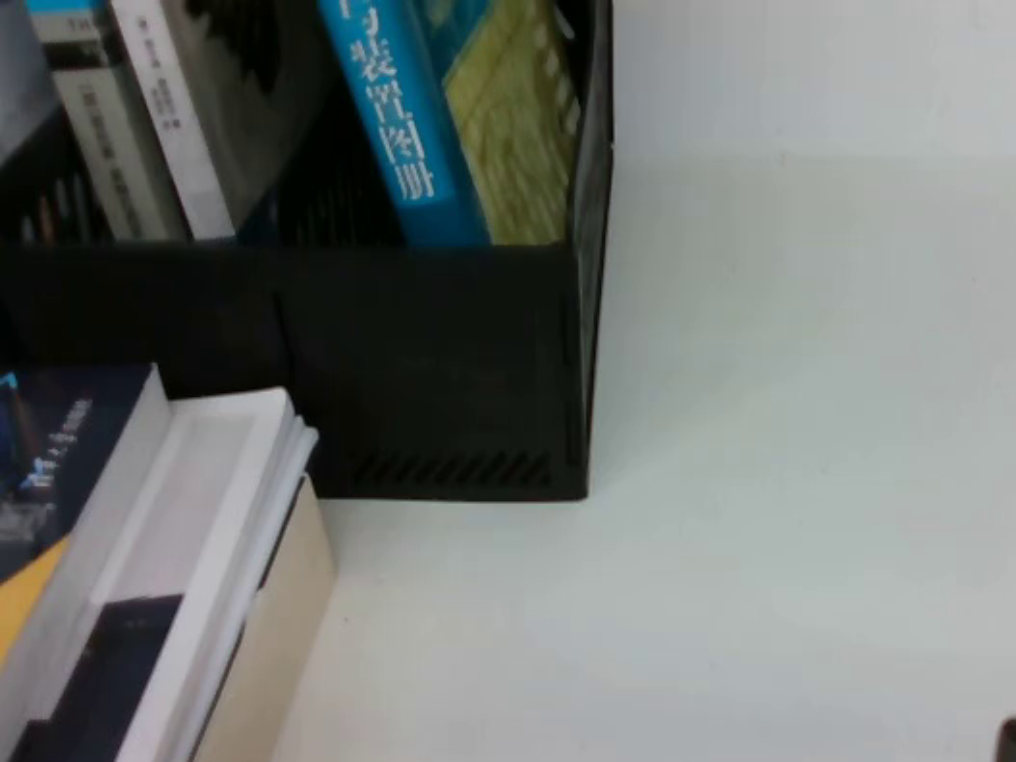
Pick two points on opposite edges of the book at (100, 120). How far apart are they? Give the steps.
Physical span: about 2.3 cm
Edge pixels: (74, 131), (144, 104)
Apparent span = sqrt((144 - 74)^2 + (131 - 104)^2) = 75 px
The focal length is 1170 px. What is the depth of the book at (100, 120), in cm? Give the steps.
Depth = focal length * physical span / apparent span = 1170 * 2.3 / 75 = 35.9 cm
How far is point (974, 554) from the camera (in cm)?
35.3
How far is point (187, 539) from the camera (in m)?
0.30
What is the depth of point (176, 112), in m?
0.36
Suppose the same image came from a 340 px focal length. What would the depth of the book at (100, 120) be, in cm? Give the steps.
Depth = focal length * physical span / apparent span = 340 * 2.3 / 75 = 10.4 cm
